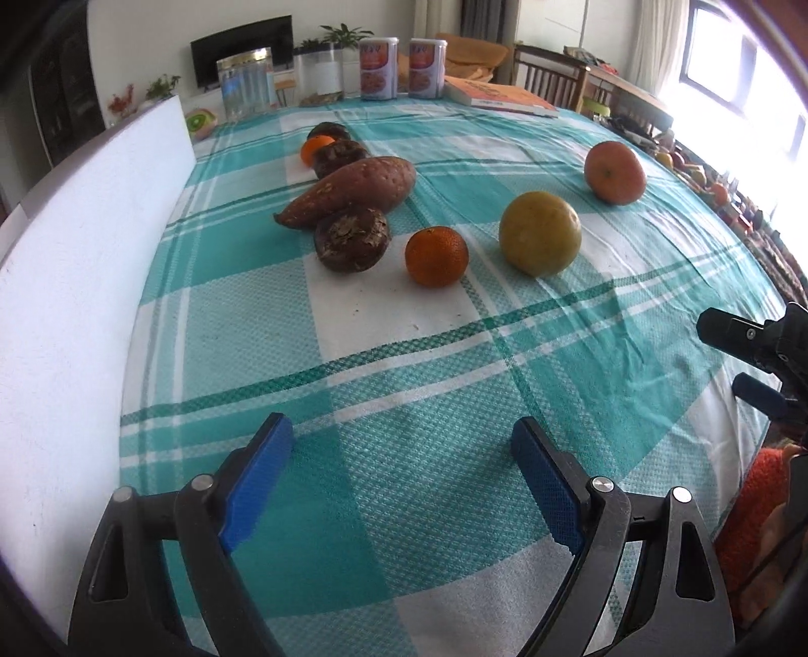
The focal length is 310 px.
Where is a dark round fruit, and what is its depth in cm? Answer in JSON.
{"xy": [352, 238], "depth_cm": 15.1}
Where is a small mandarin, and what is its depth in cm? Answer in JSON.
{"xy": [436, 256], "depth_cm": 14.5}
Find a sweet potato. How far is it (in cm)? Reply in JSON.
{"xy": [353, 189], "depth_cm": 17.0}
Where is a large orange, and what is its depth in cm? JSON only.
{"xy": [614, 171], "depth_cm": 21.3}
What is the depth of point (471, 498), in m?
0.102
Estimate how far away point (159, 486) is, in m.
0.094
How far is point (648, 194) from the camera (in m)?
0.286
